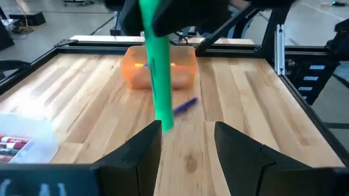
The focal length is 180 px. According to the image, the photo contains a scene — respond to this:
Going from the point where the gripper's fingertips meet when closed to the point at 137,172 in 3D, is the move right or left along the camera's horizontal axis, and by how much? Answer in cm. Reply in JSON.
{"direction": "left", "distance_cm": 2.2}

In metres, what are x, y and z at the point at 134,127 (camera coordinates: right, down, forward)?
(-0.083, 0.055, 0.355)

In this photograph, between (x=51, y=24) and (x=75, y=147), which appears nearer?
(x=75, y=147)

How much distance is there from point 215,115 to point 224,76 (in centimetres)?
16.7

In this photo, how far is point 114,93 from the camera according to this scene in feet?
1.461

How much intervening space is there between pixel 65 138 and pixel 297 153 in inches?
16.68

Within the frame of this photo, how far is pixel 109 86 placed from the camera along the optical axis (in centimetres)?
46.7

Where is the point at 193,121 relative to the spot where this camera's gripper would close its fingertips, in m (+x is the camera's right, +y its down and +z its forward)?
(0.026, 0.026, 0.258)

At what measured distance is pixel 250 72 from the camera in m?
0.529

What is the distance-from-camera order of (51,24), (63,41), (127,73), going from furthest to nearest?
(51,24) > (63,41) > (127,73)

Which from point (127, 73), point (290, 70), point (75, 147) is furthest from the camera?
point (290, 70)

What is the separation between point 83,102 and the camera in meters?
0.416

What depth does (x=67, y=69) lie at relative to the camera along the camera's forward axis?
21.33 inches

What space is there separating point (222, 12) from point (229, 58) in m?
0.482

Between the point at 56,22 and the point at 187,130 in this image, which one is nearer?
the point at 187,130

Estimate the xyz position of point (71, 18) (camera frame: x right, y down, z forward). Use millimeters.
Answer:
(-2498, -1951, 4179)

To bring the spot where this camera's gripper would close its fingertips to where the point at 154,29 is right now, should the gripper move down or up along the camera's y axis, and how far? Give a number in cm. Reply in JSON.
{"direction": "up", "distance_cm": 6.1}

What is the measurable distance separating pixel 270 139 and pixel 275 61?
0.310 m

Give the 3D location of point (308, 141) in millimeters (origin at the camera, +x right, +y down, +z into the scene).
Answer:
(249, 78, 326)

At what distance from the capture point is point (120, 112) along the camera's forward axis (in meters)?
0.389

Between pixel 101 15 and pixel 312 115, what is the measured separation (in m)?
4.902

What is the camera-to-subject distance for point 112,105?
1.335 feet

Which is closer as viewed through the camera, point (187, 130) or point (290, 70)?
point (187, 130)

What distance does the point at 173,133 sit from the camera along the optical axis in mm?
343

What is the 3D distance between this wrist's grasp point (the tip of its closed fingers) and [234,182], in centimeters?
3.8

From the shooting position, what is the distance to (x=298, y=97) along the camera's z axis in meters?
0.430

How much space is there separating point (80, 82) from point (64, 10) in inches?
219.75
